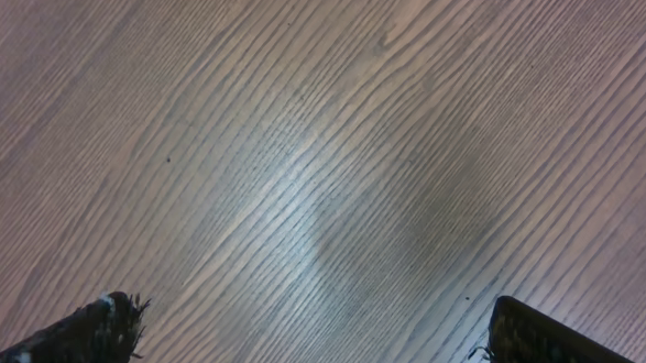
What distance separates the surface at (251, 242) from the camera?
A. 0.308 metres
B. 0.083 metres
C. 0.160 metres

A

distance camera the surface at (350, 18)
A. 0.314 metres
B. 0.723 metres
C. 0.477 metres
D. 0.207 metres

A

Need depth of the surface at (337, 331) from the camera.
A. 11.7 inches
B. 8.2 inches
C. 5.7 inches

A

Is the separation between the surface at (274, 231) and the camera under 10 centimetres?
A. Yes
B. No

B

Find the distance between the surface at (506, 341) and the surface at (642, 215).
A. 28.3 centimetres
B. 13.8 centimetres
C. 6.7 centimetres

A

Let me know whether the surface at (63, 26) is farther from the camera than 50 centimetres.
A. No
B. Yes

A

